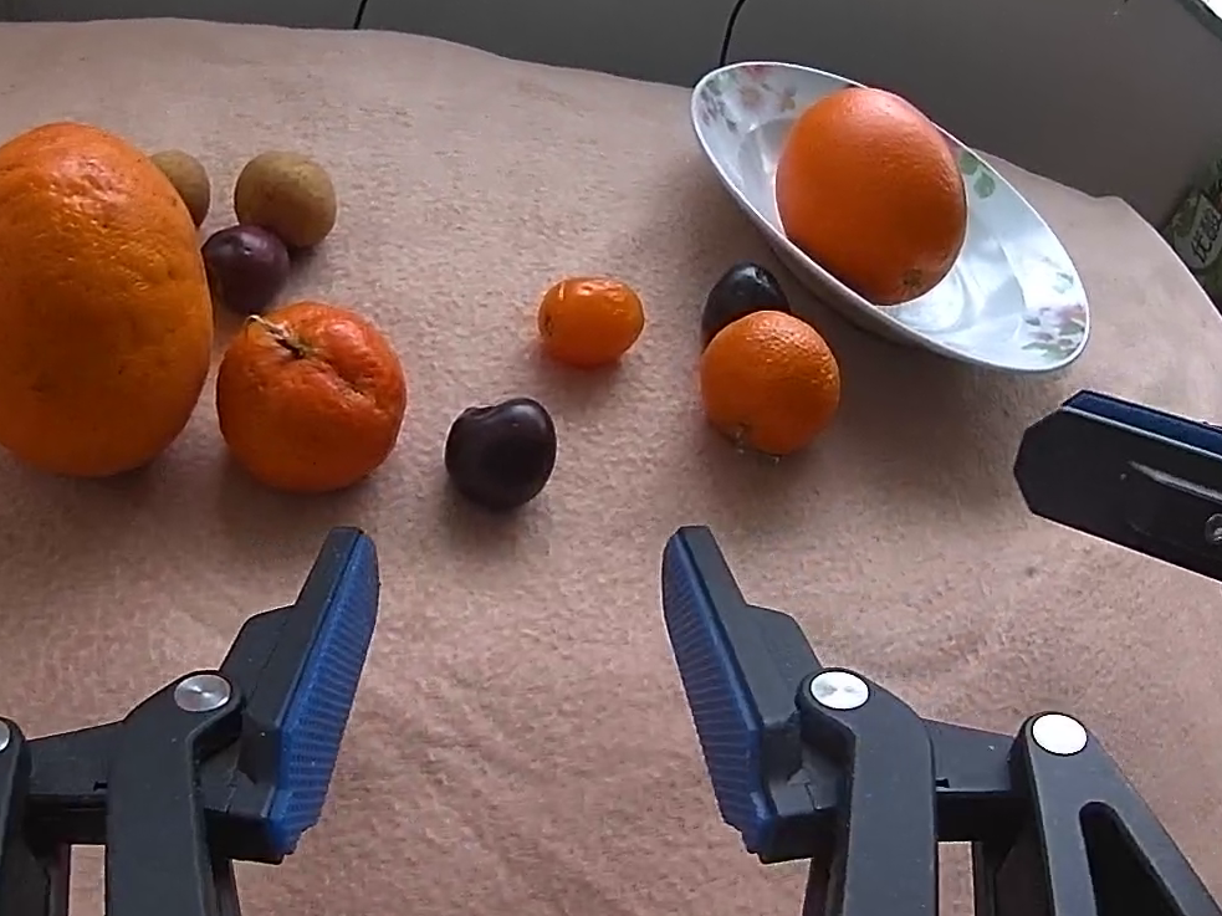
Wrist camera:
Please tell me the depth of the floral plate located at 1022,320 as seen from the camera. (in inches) About 9.6in.
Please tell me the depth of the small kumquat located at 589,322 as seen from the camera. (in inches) About 7.6in.
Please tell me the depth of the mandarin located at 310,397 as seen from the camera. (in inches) About 5.7in.
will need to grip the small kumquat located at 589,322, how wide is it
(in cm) About 2.9cm.
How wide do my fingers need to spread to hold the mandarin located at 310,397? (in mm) About 39mm.
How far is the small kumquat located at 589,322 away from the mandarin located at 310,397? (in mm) About 77mm.
